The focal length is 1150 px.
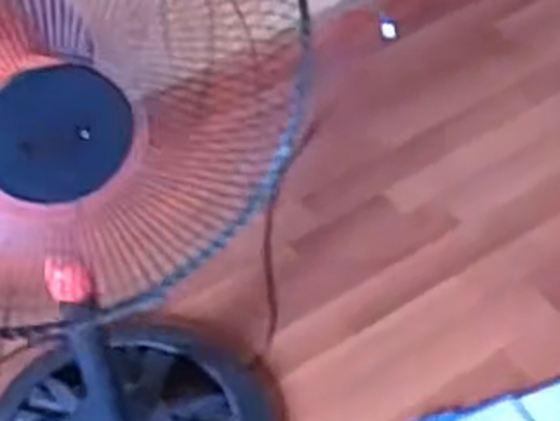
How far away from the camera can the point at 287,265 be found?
1.641 metres

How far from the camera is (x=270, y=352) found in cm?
155.3

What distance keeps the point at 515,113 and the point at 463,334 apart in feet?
1.486

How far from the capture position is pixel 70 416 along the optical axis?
1.472 metres

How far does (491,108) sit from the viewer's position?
6.100 feet

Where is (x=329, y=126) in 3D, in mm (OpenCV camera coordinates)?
(77, -132, 1792)

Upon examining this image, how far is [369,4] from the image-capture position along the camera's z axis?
184.3 cm

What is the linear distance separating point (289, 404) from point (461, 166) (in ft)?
1.678

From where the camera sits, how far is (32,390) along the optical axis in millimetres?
1487

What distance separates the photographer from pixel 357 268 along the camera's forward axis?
1.649 metres

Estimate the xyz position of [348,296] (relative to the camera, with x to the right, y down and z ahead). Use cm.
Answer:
(9.6, 12.1, 161.8)

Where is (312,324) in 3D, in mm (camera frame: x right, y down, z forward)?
(44, 156, 1583)

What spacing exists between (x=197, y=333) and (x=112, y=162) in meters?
0.742

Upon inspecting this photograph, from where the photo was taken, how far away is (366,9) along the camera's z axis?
1.838m

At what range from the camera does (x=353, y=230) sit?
1.690 m
